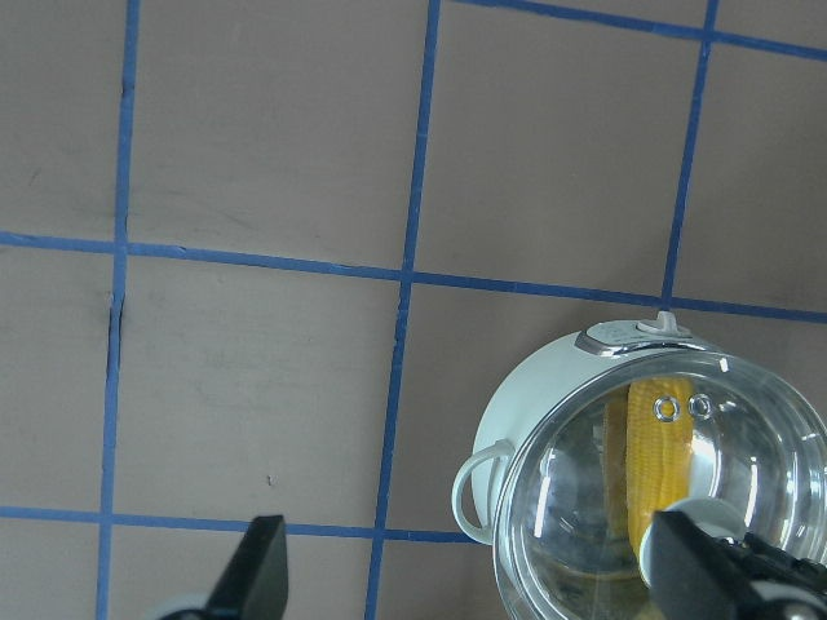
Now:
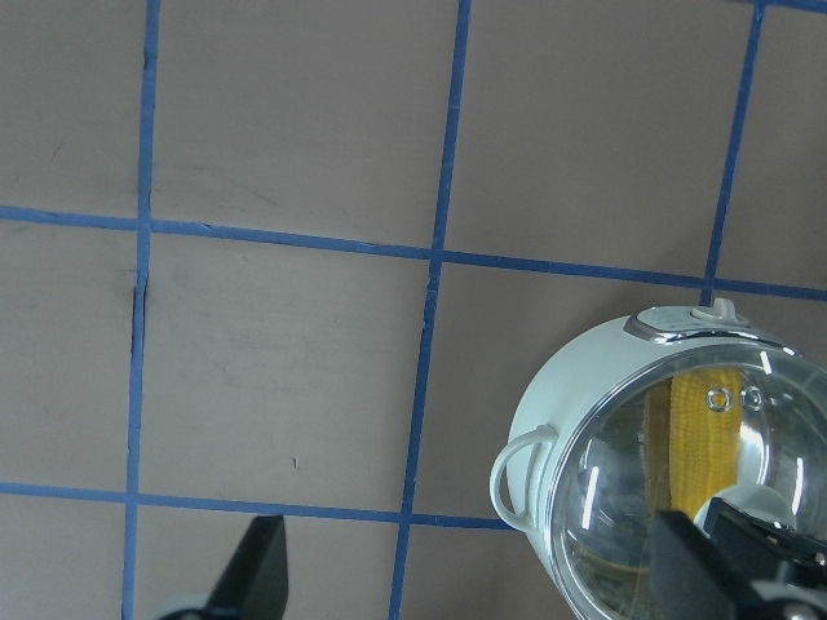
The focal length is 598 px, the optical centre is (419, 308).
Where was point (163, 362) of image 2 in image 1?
[138, 382]
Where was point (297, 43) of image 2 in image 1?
[272, 74]
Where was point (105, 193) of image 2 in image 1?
[82, 216]
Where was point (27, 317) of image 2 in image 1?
[2, 338]
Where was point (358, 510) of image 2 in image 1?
[332, 527]
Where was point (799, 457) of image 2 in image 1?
[752, 465]
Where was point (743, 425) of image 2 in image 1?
[694, 435]
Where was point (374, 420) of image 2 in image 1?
[347, 437]
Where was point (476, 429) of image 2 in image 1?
[446, 444]
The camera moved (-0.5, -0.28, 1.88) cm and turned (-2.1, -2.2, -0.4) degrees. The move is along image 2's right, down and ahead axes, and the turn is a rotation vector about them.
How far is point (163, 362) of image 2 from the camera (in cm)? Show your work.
Match in image 1: (138, 382)
Lens distortion: small
Corrected for the turn = (138, 382) rotated by (2.1, 2.2, 0.4) degrees = (166, 357)
Shift in y = 357 − 362 = -5 px, too small to triangulate
Depth ≈ 50.5 cm
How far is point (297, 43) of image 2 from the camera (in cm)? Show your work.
Match in image 1: (272, 74)
Lens distortion: small
Corrected for the turn = (272, 74) rotated by (2.1, 2.2, 0.4) degrees = (296, 50)
Shift in y = 50 − 43 = 7 px, too small to triangulate
Depth ≈ 47.2 cm
